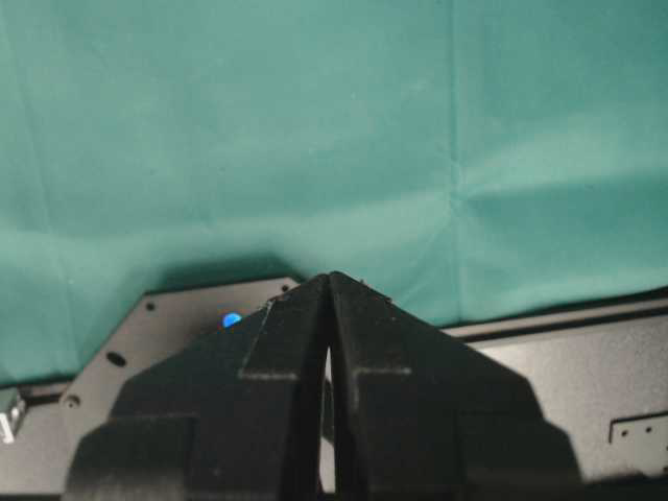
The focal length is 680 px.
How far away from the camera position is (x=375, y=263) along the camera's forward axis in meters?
0.428

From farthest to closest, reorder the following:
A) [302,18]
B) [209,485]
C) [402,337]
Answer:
[302,18]
[402,337]
[209,485]

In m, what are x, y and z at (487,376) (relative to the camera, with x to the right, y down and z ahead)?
(0.020, 0.015, 0.088)

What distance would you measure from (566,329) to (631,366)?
0.222 ft

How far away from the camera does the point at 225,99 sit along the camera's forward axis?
379 millimetres

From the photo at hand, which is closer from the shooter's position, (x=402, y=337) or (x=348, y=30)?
(x=402, y=337)

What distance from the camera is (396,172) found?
409mm

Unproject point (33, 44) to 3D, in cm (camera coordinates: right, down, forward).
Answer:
(-15.5, -11.3, 35.5)

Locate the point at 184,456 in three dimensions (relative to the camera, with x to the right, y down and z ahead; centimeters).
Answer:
(-1.5, 2.1, 7.2)

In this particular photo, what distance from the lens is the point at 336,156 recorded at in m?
0.400

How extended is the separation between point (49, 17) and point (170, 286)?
16.2cm

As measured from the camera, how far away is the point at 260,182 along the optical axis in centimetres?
39.9

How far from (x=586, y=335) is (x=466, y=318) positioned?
0.298ft

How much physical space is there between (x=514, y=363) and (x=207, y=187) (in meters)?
0.242

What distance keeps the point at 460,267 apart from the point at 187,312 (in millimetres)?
175

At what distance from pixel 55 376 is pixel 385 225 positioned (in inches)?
8.94

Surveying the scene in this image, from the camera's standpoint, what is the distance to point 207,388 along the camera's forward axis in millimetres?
85

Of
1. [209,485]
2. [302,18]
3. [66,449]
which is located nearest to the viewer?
[209,485]

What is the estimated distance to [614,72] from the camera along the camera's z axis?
0.406 meters

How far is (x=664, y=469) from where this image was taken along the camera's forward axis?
0.533 meters

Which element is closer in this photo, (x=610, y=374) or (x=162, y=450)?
(x=162, y=450)

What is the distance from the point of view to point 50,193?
1.259ft
